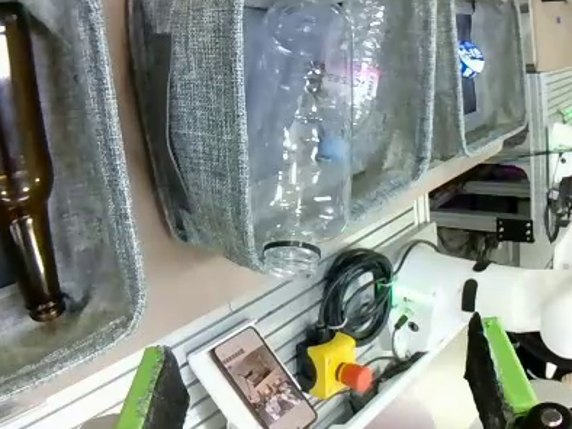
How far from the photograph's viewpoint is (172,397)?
0.413ft

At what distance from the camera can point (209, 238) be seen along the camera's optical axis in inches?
15.41

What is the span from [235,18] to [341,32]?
0.198m

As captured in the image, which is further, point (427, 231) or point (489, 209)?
point (489, 209)

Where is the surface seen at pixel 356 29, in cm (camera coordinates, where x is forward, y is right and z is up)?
(47.4, 6.6, 17.5)

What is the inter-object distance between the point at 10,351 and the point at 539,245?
192.1 cm

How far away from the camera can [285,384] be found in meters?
0.643

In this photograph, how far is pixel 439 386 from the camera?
991 mm

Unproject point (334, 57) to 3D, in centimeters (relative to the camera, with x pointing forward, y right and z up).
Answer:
(48.1, 4.6, 14.9)

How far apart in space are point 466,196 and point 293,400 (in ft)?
5.445

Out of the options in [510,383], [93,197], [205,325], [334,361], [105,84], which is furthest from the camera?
[334,361]

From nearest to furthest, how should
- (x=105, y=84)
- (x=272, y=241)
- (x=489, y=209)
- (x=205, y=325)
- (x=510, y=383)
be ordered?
(x=510, y=383), (x=105, y=84), (x=272, y=241), (x=205, y=325), (x=489, y=209)

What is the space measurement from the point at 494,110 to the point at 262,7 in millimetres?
538

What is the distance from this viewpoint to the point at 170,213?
1.344ft

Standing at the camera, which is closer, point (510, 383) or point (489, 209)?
point (510, 383)

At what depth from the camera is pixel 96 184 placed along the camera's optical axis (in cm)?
31.5

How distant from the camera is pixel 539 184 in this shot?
68.94 inches

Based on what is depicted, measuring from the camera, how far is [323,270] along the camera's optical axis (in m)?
0.797

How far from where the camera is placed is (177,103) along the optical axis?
0.345 metres

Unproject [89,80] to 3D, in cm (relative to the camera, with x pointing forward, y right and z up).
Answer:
(28.9, -11.6, 7.8)

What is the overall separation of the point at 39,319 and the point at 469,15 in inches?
29.78

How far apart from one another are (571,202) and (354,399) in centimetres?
147.6

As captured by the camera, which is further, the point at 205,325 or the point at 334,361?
the point at 334,361
